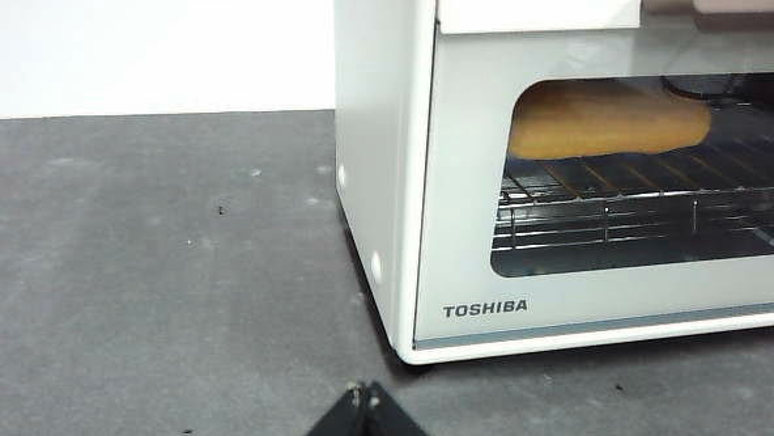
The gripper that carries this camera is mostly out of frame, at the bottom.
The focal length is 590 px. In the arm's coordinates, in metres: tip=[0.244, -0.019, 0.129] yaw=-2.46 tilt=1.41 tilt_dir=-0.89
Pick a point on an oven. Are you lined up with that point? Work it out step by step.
Oven: pixel (388, 125)
Where the gripper would land if lowered straight down: below the image
Offset right in the image: about 0.008 m
Offset up in the image: about 0.161 m
Image right, in the arm's axes = (cos(yaw), sin(yaw)) = (cos(-2.46), sin(-2.46)) = (-0.777, -0.630)
Image up, in the arm's axes = (-sin(yaw), cos(yaw)) = (0.630, -0.777)
Move = offset right * image right + offset up * image up = 0.008 * (-0.777, -0.630) + 0.161 * (0.630, -0.777) = (0.095, -0.130) m
New position = tip + move = (0.244, -0.019) + (0.095, -0.130) = (0.339, -0.149) m
Distance to move = sqrt(0.095^2 + (-0.130)^2) = 0.161 m
Lined up (within 0.02 m)? 0.161 >= 0.02, so no
